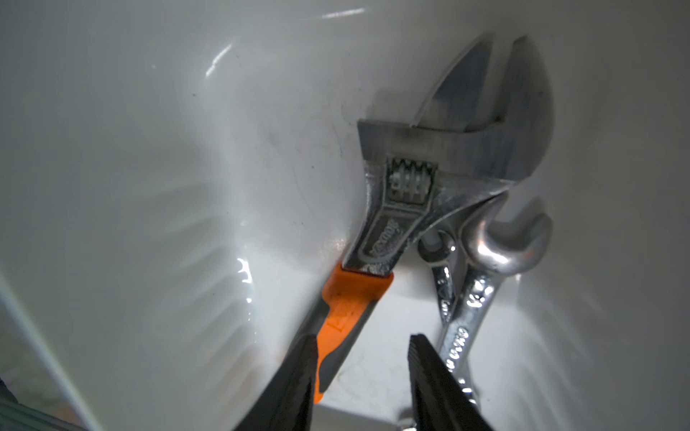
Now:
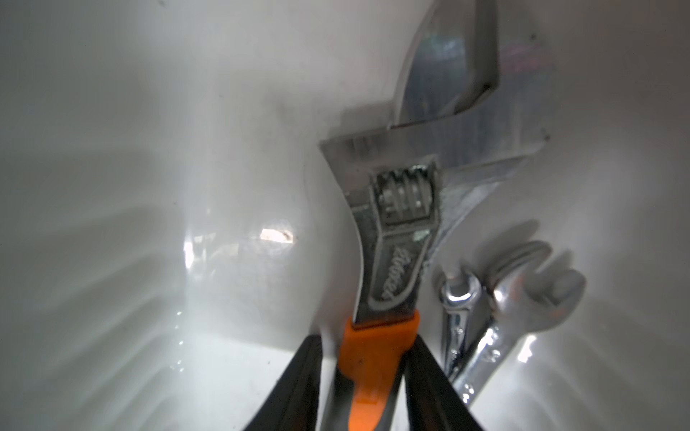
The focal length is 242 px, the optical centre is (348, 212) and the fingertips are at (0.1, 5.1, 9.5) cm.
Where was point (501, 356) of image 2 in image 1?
[488, 298]
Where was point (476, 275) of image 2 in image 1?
[449, 232]
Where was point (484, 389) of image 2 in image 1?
[479, 331]
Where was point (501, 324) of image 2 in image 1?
[480, 271]
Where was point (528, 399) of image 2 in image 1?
[524, 336]
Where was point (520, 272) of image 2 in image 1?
[486, 224]
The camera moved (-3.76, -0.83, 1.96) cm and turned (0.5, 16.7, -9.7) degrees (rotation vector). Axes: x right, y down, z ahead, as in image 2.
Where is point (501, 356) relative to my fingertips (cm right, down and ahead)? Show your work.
Same point in image 1: (488, 298)
Lens distortion: small
With the camera's turn undone = (488, 298) rotated by (-0.5, -16.7, 9.7) degrees = (392, 306)
Shift in x = 392 − 501 = -109 px
Pixels from centre = 392 − 348 = 44 px
Depth = (focal length × move right − pixels from centre × move ahead) ÷ shift = (242 × (-3.76) − 44 × 1.96) ÷ (-109) = (-909.92 − 86.24) ÷ (-109) = -996.16 ÷ (-109) = 9.1 cm
Right of the camera ≈ 5.8 cm
Down from the camera ≈ 5.1 cm
From the fingertips = (right, down, depth) − fingertips = (5.8, 5.1, 9.1) − (0.1, 5.1, 9.5) = (5.7, 0.0, -0.4) cm
Between the fingers? no
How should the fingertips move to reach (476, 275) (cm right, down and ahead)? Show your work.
Same point in image 1: (449, 232)
Lens distortion: small
With the camera's turn undone = (449, 232) rotated by (-0.5, -16.7, 9.7) degrees = (369, 243)
Shift in x = 369 − 476 = -107 px
Pixels from centre = 369 − 348 = 21 px
Depth = (focal length × move right − pixels from centre × move ahead) ÷ shift = (242 × (-3.76) − 21 × 1.96) ÷ (-107) = (-909.92 − 41.16) ÷ (-107) = -951.08 ÷ (-107) = 8.9 cm
Right of the camera ≈ 4.7 cm
Down from the camera ≈ 2.1 cm
From the fingertips = (right, down, depth) − fingertips = (4.7, 2.1, 8.9) − (0.1, 5.1, 9.5) = (4.6, -3.0, -0.6) cm
Between the fingers? no
